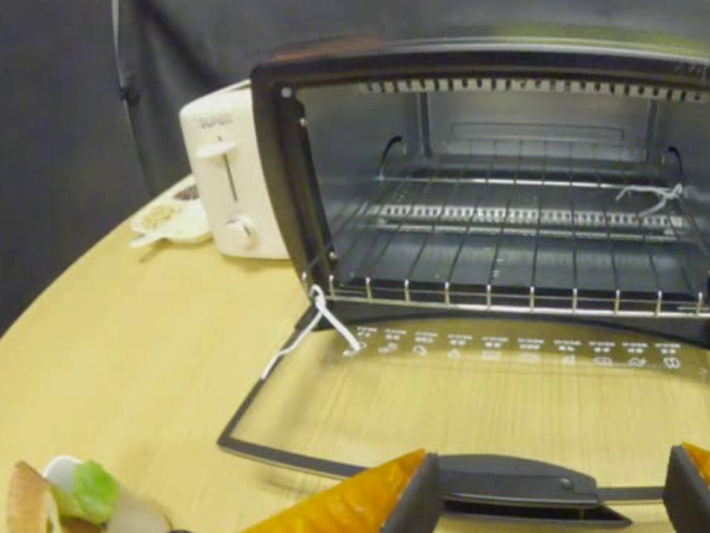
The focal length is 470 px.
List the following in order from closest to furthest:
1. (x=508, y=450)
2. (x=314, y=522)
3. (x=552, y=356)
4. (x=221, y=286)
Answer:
1. (x=314, y=522)
2. (x=508, y=450)
3. (x=552, y=356)
4. (x=221, y=286)

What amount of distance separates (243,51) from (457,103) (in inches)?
18.39

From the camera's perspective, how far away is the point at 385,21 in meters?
0.603

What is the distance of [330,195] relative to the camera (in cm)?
28.3

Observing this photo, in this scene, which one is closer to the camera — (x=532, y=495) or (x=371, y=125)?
(x=532, y=495)

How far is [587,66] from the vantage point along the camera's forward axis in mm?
162

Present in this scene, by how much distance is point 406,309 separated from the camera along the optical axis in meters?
0.286

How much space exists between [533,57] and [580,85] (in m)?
0.025

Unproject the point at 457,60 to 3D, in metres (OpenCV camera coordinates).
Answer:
(0.036, -0.102, 0.184)

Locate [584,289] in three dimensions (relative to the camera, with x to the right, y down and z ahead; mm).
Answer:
(126, 15, 238)

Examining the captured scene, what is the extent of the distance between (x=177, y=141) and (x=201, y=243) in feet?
1.547

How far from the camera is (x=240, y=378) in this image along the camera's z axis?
280mm

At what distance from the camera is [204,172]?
1.181 ft

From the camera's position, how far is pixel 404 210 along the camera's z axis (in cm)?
35.8

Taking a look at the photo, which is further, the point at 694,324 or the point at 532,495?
the point at 694,324

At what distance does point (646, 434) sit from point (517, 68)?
0.662 ft

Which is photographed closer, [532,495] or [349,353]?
[532,495]

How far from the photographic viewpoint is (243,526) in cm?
18.9

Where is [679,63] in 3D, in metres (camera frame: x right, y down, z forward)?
(0.124, -0.102, 0.145)

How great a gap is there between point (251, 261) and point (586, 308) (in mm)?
280

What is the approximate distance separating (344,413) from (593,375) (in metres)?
0.134

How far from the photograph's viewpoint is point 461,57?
182 mm

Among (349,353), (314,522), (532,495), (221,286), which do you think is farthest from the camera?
(221,286)
